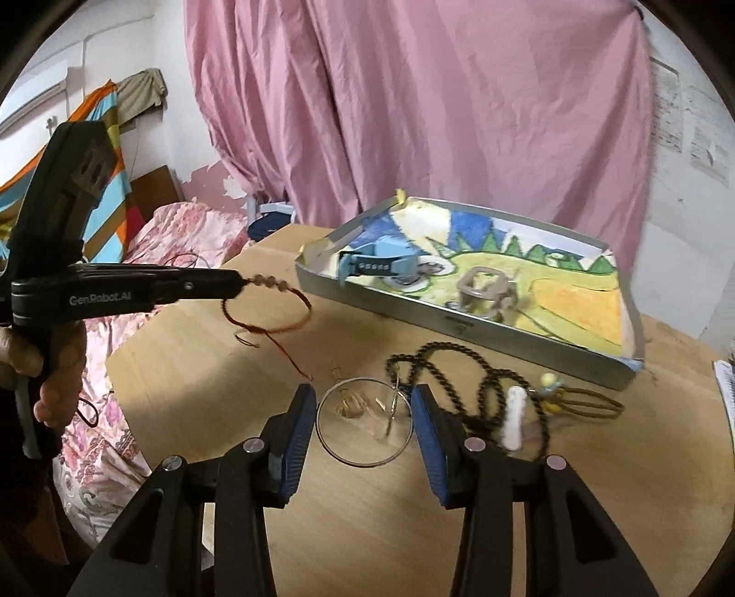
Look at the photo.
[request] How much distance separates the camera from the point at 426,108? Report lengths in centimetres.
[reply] around 65.7 centimetres
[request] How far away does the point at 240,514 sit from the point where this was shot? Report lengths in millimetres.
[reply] around 46 millimetres
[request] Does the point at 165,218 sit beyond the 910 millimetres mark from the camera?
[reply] yes
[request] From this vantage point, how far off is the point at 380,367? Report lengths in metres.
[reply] around 0.223 metres
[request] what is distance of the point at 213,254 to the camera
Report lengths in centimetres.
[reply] around 114.5 centimetres
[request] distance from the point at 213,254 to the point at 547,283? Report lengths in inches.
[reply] around 50.3 inches
